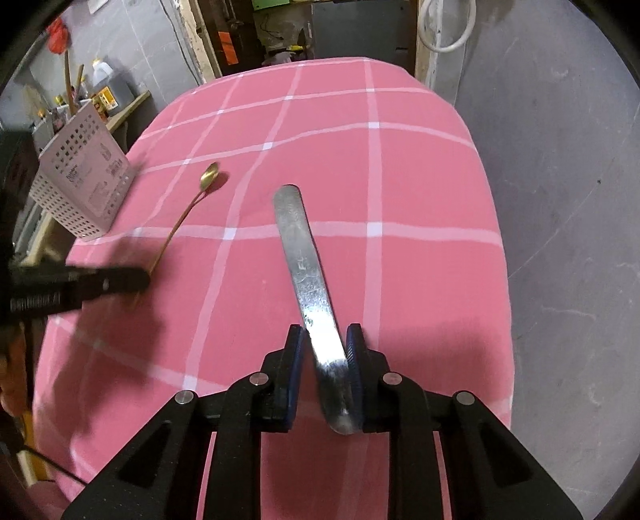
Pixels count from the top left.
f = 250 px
### Work out how far pixel 233,153 is from the camera's viewpoint.
[A] 9 inches [B] 5 inches
[A]

### camera distance: pixel 159,250 less than pixel 202,348?
[A] No [B] Yes
[A]

### Pixel 261,279 farther than pixel 413,430 by? Roughly is fine.
4 inches

### Estimate depth: pixel 363,249.
[A] 6 inches [B] 11 inches
[A]

### Taking depth into account, what's the distance between pixel 261,279 and pixel 245,357?
[A] 2 inches [B] 4 inches
[A]

### Pixel 159,250 from pixel 233,153, distance?
[A] 3 inches [B] 5 inches [C] 9 inches [D] 2 inches
[B]

### Guess how far pixel 245,357 is from the lens.
[A] 5 inches [B] 2 inches
[A]

